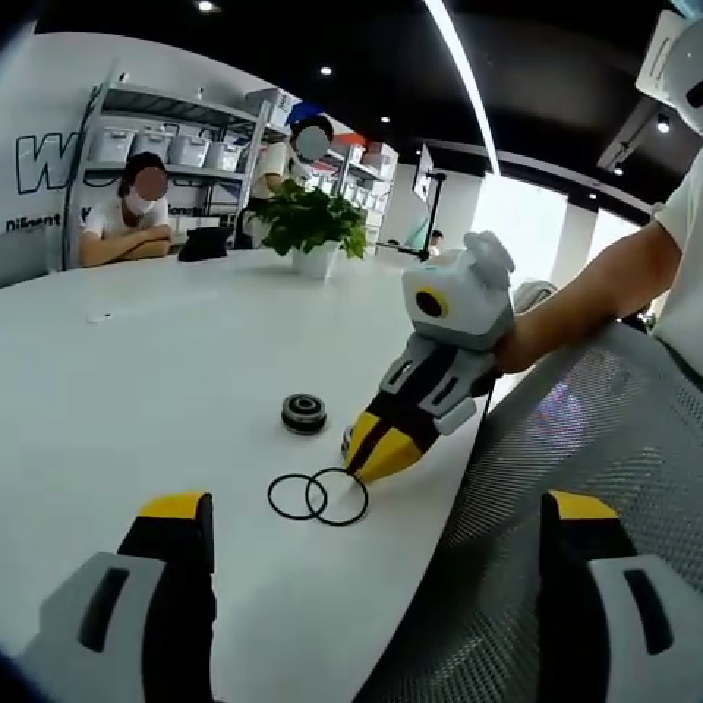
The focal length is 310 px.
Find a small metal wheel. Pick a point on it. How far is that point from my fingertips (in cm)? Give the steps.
Where the fingertips would meet: at (397, 500), depth ~ 11.6 cm
Small metal wheel: at (303, 415), depth ~ 26.7 cm
Forward = object depth - fingertip depth = 26.7 - 11.6 = 15.1 cm
Right of the fingertips ~ -8.0 cm
Down from the fingertips ~ -0.5 cm
Total distance = sqrt(forward**2 + right**2 + down**2) = sqrt(15.1**2 + (-8.0)**2 + (-0.5)**2) = 17.1 cm
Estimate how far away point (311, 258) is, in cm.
89.3
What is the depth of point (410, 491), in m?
0.235
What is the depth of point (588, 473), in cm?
16.3
